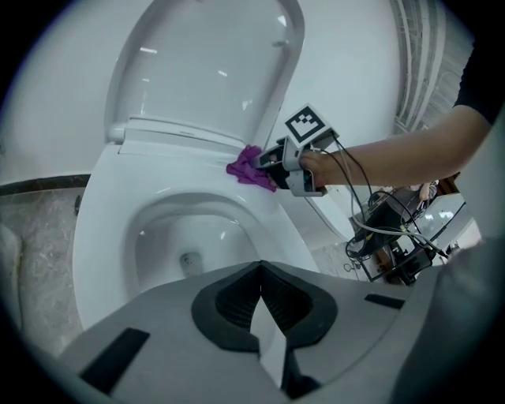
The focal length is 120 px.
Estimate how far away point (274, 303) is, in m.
0.081
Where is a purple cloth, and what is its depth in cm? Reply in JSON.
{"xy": [241, 169], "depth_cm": 28.6}
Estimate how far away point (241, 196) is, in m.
0.262
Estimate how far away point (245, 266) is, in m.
0.095
